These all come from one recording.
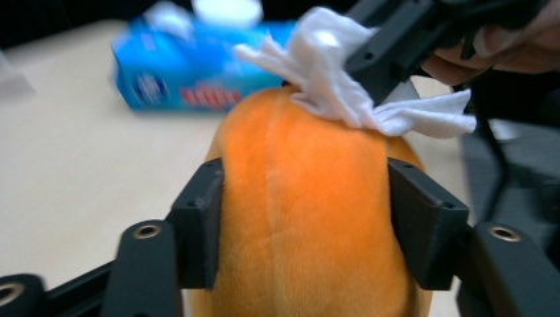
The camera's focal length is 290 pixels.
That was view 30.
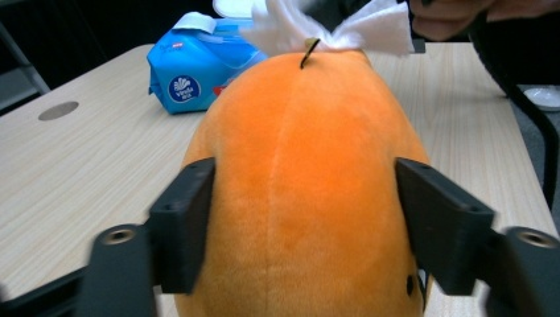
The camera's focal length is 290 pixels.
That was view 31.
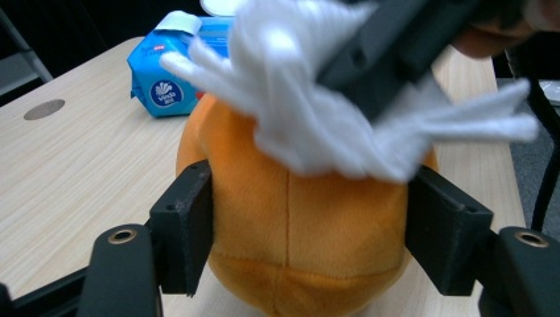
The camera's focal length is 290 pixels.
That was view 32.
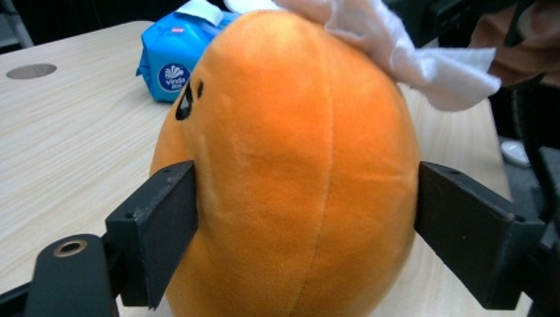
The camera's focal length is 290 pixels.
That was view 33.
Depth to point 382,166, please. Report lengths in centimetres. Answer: Approximately 7.8 centimetres
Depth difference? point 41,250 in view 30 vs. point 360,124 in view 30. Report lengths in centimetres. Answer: Approximately 8.9 centimetres
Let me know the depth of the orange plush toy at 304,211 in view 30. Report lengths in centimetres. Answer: Approximately 7.4 centimetres
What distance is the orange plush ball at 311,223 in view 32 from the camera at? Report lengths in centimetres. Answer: Approximately 7.7 centimetres
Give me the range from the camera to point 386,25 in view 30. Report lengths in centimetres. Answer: Approximately 9.4 centimetres
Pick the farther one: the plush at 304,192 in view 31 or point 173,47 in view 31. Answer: Point 173,47 in view 31
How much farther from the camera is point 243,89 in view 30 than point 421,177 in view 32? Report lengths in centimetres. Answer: 20.7 centimetres
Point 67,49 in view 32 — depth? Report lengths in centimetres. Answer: Approximately 180.6 centimetres
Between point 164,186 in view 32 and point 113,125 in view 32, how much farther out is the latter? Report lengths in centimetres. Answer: Approximately 8.3 centimetres
